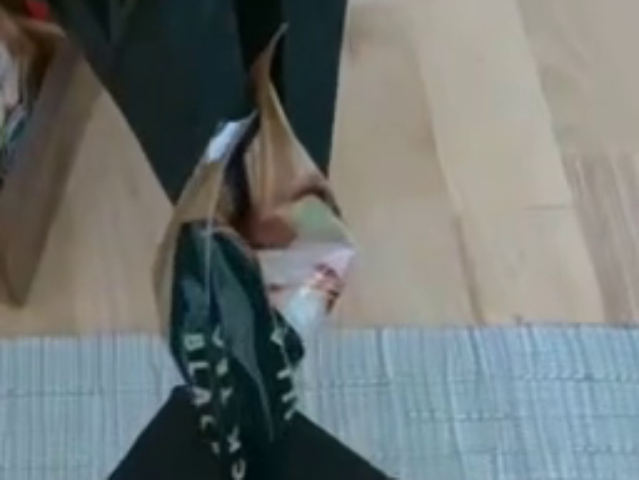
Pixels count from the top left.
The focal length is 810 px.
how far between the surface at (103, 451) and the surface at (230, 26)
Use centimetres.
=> ~18.3 centimetres
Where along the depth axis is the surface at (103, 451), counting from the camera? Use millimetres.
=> ~252 millimetres
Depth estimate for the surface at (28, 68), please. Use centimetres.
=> ~23.4 centimetres
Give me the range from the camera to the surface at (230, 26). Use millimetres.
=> ~107 millimetres
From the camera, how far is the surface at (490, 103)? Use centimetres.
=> ~33.6 centimetres
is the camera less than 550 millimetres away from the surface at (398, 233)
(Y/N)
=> Y
